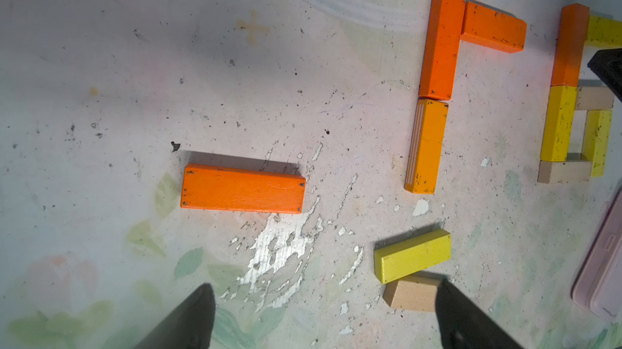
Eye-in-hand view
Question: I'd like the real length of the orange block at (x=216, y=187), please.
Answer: 8.8 cm

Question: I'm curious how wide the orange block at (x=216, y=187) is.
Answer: 3.0 cm

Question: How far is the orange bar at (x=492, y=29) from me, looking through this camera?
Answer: 24.9 cm

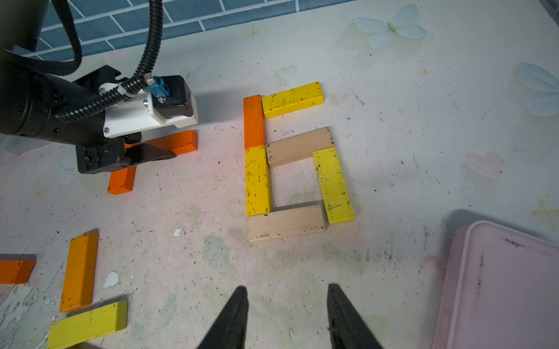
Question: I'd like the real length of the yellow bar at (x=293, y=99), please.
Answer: 9.0 cm

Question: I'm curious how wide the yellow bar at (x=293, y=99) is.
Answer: 3.2 cm

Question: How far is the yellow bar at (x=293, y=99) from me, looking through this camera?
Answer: 29.4 cm

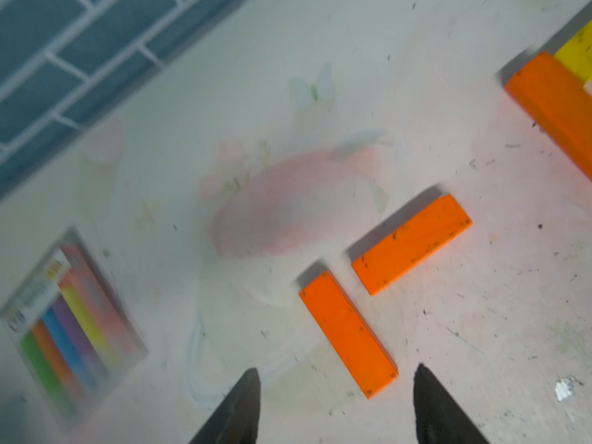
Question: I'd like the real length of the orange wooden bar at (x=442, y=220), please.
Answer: 8.8 cm

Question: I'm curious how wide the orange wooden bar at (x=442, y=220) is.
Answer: 2.8 cm

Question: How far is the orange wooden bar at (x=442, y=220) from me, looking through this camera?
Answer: 19.8 cm

